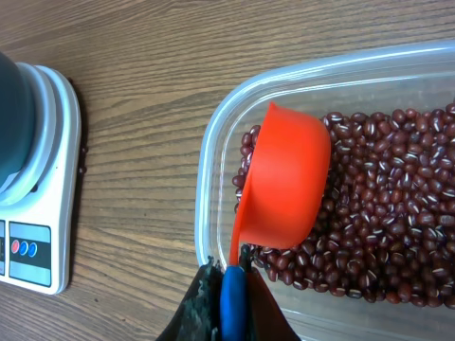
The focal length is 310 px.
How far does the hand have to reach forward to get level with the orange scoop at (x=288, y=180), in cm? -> 3.2 centimeters.
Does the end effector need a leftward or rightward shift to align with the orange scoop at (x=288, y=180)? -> Right!
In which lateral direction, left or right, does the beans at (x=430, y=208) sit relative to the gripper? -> My answer: right.
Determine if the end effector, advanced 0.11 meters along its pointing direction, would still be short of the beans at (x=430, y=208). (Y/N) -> N
